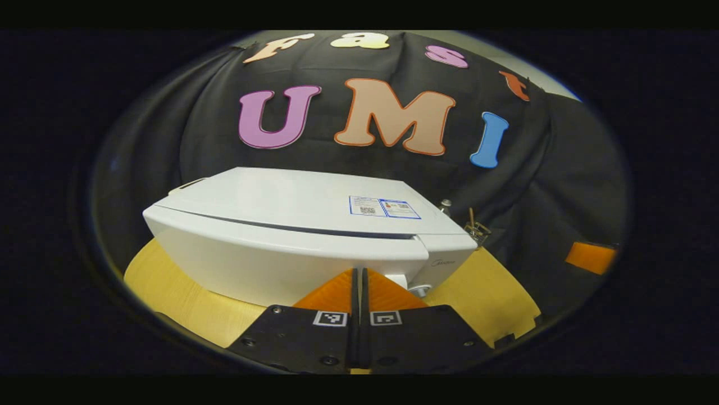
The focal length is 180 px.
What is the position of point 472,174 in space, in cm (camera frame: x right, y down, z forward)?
(45.4, -13.7, 60.3)

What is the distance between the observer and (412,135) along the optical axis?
52.9cm

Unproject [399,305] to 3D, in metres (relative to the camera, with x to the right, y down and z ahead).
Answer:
(0.023, 0.067, 0.088)

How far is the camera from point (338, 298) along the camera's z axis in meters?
0.095

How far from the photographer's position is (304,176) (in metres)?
0.324

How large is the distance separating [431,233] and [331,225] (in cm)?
10.9

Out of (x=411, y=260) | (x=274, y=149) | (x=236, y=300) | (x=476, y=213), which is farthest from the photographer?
(x=476, y=213)

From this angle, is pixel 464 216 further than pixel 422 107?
Yes

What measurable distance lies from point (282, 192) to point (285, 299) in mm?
161

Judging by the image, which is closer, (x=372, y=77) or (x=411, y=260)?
(x=411, y=260)

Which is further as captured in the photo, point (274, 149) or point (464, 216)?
point (464, 216)

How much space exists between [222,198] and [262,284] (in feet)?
0.417

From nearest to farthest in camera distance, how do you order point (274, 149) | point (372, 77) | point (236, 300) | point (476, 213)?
point (236, 300), point (372, 77), point (274, 149), point (476, 213)

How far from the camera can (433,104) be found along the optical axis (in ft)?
1.564

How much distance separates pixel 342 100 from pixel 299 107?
5.41 inches

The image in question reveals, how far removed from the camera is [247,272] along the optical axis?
0.143 meters

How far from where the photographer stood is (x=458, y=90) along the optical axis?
0.438 m

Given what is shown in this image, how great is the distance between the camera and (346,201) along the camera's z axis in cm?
23.5

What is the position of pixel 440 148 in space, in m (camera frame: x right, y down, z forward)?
(0.286, -0.223, 0.553)

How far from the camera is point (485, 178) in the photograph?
2.013 ft

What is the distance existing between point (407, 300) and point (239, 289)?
0.204m

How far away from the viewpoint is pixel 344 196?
0.833ft

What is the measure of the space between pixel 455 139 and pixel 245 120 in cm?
76.1
